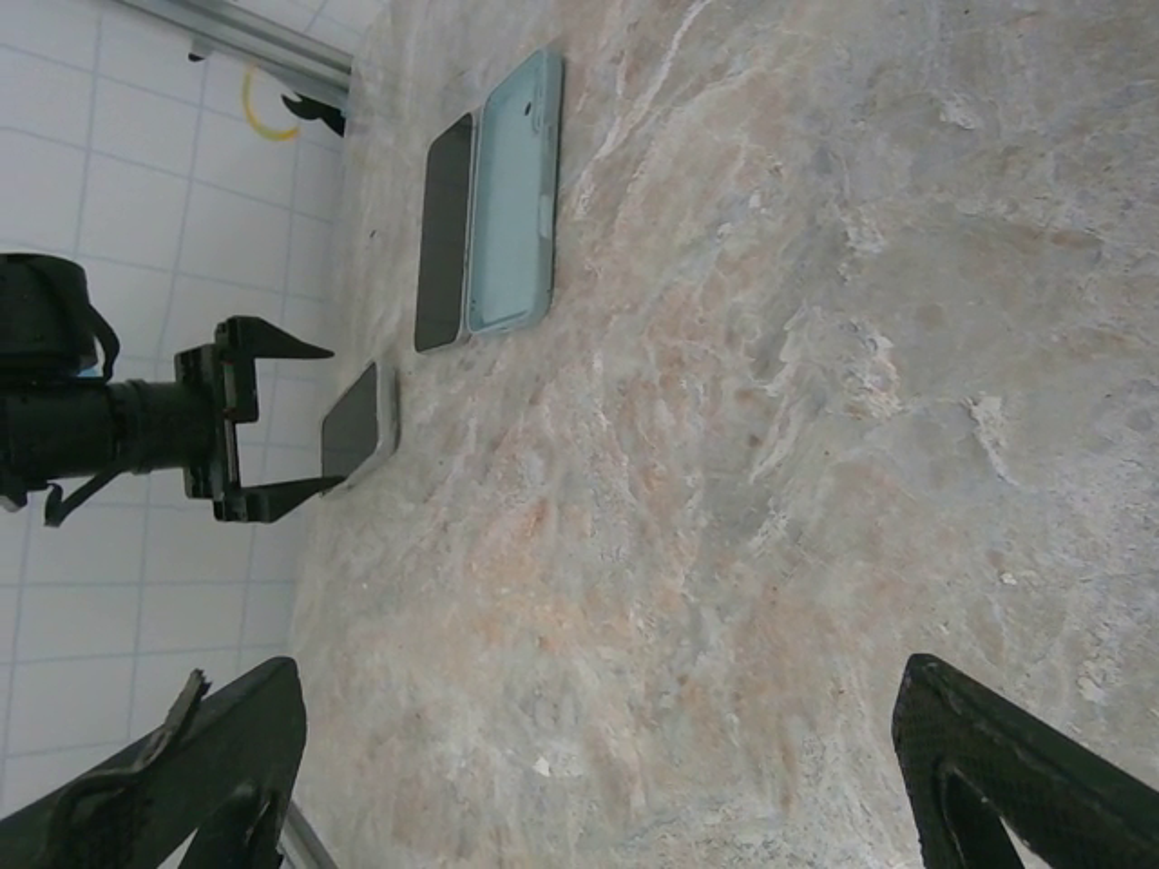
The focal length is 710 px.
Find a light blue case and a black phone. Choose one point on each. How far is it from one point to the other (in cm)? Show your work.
Light blue case: at (517, 152), depth ≈ 40.2 cm
Black phone: at (448, 158), depth ≈ 45.8 cm
Offset across the image ≈ 5.3 cm
Depth offset = 45.8 − 40.2 = 5.6 cm
Straight-line distance = √(offset across the image² + depth offset²) = √(5.3² + 5.6²) = 7.7 cm
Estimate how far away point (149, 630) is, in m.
0.647
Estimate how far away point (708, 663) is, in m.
0.255
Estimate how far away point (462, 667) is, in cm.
39.5
